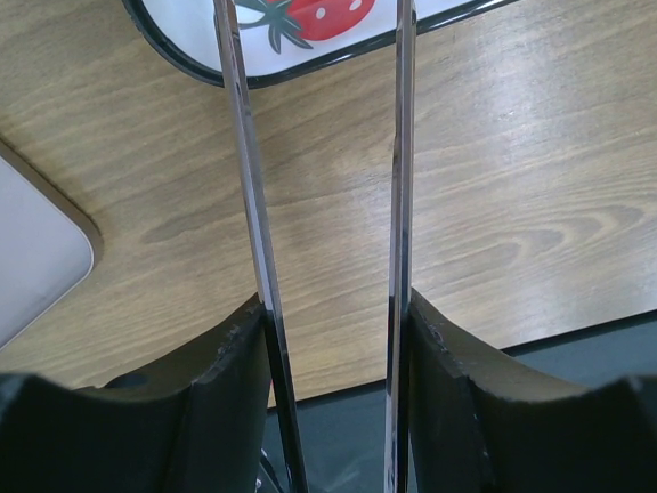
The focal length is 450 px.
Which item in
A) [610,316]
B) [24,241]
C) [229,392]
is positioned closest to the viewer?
[229,392]

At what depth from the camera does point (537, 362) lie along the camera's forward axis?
272 millimetres

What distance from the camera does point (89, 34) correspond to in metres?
0.190

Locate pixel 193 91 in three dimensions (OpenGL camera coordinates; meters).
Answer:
(-0.060, 0.069, -0.200)

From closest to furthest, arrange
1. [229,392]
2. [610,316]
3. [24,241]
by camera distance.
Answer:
1. [229,392]
2. [24,241]
3. [610,316]

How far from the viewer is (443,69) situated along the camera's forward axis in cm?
19.5

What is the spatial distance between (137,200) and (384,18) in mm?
144

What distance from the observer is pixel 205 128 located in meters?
0.208

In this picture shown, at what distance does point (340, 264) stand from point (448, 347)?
0.490 ft

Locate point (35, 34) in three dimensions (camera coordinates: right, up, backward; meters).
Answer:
(-0.124, 0.089, -0.190)

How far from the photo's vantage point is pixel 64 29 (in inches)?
7.43

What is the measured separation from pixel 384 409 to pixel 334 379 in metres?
0.041

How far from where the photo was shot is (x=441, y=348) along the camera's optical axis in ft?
0.305

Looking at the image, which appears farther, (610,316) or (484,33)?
(610,316)

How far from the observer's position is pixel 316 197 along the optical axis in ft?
0.734

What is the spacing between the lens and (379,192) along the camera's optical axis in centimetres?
22.2

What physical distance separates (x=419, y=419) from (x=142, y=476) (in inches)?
2.82

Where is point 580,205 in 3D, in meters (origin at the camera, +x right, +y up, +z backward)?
(0.130, 0.021, -0.225)

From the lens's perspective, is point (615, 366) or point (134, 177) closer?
point (134, 177)

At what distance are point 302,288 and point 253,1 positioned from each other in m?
0.141

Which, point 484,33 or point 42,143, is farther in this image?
point 42,143

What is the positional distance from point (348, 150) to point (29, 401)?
0.186 meters

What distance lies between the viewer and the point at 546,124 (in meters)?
0.206
